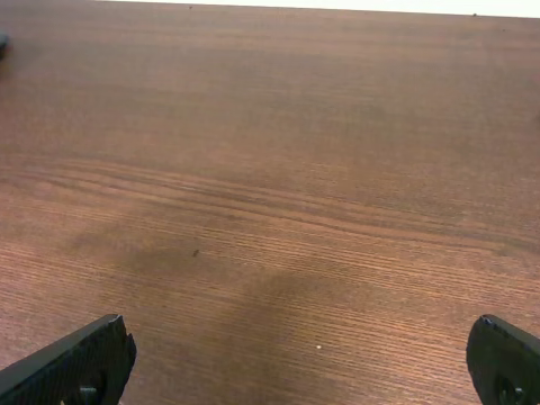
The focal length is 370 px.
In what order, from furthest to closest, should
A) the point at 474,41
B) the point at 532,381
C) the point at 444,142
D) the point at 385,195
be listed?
the point at 474,41, the point at 444,142, the point at 385,195, the point at 532,381

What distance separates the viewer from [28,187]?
1.100 ft

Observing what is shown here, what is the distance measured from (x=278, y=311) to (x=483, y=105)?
298 mm

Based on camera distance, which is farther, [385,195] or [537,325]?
[385,195]

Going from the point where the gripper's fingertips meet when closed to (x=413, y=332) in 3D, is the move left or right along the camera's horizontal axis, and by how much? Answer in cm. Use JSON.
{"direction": "right", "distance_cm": 7.9}

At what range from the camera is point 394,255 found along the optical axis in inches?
9.86

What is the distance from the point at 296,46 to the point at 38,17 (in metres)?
0.442

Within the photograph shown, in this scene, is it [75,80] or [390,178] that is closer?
[390,178]

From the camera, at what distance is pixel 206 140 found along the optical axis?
1.172ft

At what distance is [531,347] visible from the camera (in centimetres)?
6.9

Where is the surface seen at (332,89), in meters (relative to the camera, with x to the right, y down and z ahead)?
(0.069, -0.125, 0.398)

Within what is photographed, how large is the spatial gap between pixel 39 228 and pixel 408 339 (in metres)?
0.285

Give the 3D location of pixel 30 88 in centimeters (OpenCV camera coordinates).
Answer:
(-28.5, -13.7, 45.7)

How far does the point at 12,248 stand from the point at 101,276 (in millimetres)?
82

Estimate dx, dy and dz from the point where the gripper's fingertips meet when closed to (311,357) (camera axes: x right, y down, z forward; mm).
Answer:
(17, 56, 117)

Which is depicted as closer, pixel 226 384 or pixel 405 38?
pixel 226 384

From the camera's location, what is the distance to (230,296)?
24.4cm

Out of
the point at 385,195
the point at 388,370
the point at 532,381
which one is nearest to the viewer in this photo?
the point at 532,381

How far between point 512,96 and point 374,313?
297 mm

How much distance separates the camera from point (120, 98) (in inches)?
16.68

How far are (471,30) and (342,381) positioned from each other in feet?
1.585

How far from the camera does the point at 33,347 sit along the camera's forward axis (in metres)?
0.235

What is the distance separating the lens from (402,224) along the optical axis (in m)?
0.268

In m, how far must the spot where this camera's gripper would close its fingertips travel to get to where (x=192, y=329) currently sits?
0.153

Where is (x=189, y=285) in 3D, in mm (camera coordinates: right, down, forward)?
(-54, 56, 252)

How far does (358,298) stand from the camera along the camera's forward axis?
232 millimetres

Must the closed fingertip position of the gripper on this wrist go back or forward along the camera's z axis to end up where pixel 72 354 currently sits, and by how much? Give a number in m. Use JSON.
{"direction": "back", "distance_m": 0.018}
